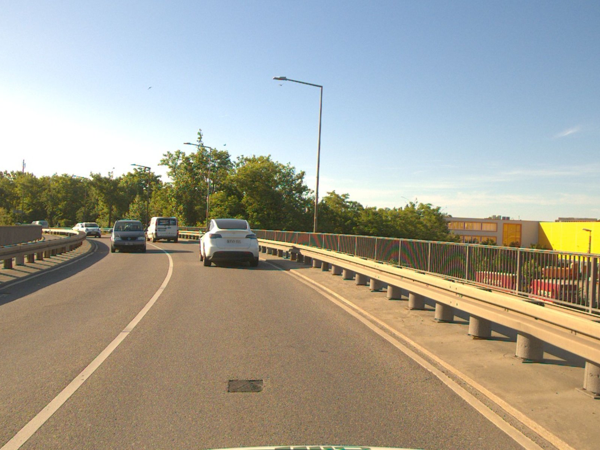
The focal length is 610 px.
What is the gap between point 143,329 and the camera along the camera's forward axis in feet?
28.2

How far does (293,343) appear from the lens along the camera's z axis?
7.71 metres

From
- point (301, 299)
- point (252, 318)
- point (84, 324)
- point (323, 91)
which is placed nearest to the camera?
point (84, 324)

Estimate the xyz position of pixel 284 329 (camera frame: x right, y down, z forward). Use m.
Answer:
(-0.23, 1.43, 8.71)

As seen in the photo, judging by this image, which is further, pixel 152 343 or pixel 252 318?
pixel 252 318

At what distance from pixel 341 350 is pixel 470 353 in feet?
4.95

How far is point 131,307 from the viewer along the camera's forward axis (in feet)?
35.2

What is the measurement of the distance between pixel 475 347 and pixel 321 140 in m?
25.7

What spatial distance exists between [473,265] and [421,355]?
26.8ft

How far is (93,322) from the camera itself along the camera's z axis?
939cm

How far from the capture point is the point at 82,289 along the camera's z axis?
13.6 m

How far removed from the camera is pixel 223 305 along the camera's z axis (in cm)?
1111

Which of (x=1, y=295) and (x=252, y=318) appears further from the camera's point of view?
(x=1, y=295)

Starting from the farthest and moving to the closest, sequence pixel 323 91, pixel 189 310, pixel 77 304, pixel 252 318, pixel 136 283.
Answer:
1. pixel 323 91
2. pixel 136 283
3. pixel 77 304
4. pixel 189 310
5. pixel 252 318

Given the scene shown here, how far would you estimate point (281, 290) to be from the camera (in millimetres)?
13797

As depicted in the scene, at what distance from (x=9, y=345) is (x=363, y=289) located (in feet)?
24.8

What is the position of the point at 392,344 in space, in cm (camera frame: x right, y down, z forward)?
(116, 142, 758)

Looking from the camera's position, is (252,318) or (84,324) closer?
(84,324)

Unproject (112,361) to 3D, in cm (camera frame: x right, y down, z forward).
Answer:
(-205, 142, 659)

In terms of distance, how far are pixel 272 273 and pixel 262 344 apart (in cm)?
1060

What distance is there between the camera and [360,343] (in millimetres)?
7852

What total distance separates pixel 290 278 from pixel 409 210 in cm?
5237

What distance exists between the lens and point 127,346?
292 inches
